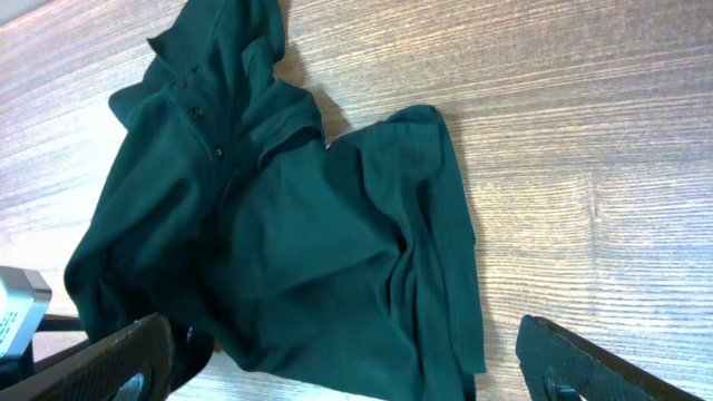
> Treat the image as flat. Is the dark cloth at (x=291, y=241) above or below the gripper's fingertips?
The dark cloth at (x=291, y=241) appears above the gripper's fingertips in the image.
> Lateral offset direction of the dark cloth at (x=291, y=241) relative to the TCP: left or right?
My answer: left.
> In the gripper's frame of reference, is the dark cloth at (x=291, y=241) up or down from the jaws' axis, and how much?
It's 7.1 cm down.
